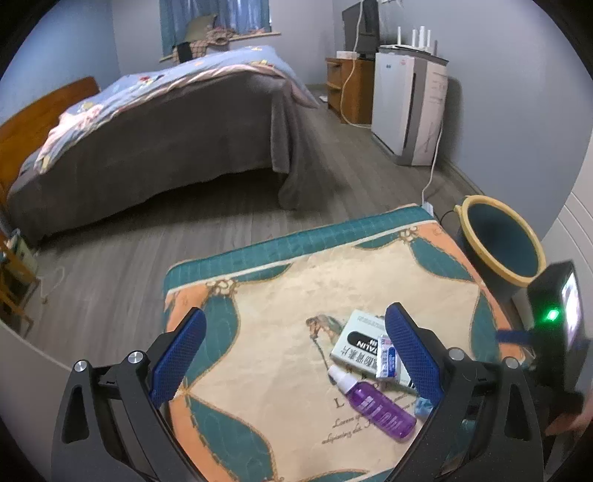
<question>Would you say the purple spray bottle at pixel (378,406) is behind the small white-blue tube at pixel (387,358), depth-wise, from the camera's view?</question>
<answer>no</answer>
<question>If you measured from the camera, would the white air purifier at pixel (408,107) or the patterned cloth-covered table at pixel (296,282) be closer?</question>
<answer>the patterned cloth-covered table</answer>
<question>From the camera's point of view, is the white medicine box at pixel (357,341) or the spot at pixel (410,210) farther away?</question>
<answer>the spot at pixel (410,210)</answer>
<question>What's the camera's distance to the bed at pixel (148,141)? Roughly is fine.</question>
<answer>617 mm</answer>
